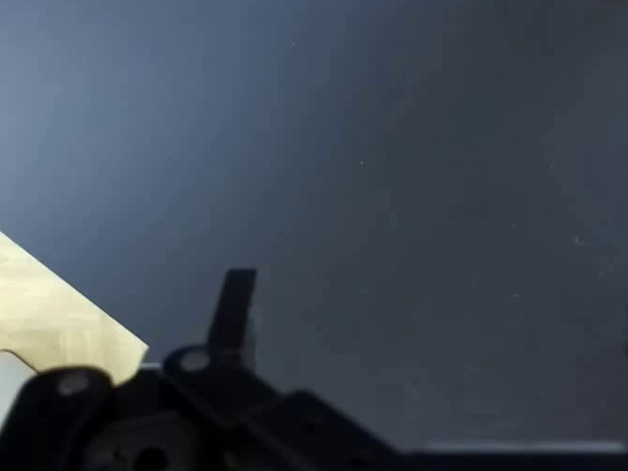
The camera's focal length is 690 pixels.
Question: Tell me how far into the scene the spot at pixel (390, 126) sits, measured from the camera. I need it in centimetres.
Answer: roughly 44.1 centimetres

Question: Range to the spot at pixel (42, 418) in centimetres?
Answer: roughly 10.0 centimetres

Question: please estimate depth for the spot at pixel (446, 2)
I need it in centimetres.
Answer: roughly 40.4 centimetres

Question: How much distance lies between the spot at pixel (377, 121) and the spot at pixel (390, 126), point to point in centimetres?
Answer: roughly 0.9 centimetres

